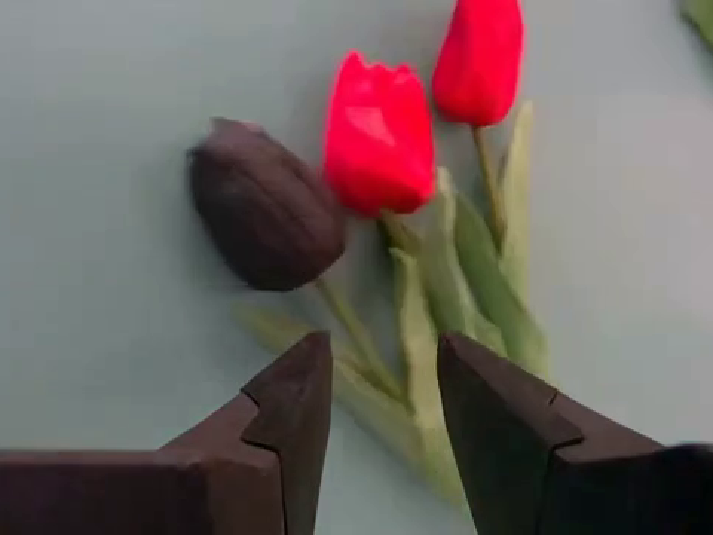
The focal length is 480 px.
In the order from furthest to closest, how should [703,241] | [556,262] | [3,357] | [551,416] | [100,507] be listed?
[703,241], [556,262], [3,357], [551,416], [100,507]

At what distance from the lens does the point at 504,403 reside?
0.237 ft

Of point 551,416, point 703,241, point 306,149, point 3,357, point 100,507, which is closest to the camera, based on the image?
point 100,507

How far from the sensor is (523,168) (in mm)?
184

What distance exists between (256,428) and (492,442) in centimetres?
3.8

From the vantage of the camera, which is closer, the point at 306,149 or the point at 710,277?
the point at 306,149

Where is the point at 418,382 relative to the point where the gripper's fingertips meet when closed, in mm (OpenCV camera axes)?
(11, 16, 40)

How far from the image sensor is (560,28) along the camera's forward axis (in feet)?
0.675

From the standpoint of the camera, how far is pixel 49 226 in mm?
116

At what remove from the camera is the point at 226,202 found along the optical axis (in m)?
0.114

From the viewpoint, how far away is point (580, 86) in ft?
0.693

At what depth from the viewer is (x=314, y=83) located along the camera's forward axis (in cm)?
15.1

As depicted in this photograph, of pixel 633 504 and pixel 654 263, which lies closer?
pixel 633 504

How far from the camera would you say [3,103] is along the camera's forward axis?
11.2 cm

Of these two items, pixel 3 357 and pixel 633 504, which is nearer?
pixel 633 504

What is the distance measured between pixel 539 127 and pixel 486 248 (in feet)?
0.215

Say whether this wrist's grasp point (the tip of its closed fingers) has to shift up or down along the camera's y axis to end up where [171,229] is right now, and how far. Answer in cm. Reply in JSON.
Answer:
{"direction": "up", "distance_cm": 3.0}

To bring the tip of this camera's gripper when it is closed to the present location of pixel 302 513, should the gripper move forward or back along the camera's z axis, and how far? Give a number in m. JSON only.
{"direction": "back", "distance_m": 0.038}

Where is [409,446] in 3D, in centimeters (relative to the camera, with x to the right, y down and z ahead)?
(1.7, 5.8, 15.5)

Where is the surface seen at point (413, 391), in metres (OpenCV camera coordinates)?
(0.018, 0.038, 0.149)

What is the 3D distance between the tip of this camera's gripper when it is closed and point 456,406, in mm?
22

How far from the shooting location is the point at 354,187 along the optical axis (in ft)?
0.448

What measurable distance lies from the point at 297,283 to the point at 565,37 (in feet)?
0.553

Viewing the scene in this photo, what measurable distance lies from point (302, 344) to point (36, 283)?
71mm

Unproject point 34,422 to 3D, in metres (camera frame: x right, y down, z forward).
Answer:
(-0.079, 0.038, 0.114)

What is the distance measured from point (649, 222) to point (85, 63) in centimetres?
24.3

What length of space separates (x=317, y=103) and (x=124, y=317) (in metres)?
0.085
